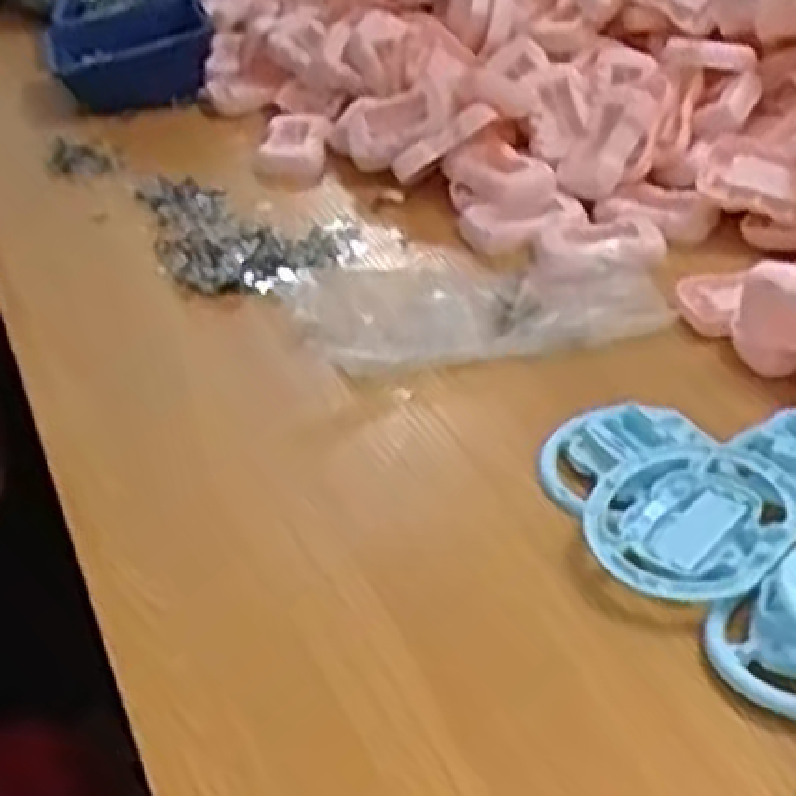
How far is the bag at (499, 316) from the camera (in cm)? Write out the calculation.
Endpoints: (299, 328), (661, 289)
True size ~ 23.4 cm
Size in the image = sqrt((661 - 299)**2 + (328 - 289)**2) = 364 px
Focal length ~ 1320 px
Depth = focal length * true size / size in the image = 1320 * 23.4 / 364 = 84.9 cm
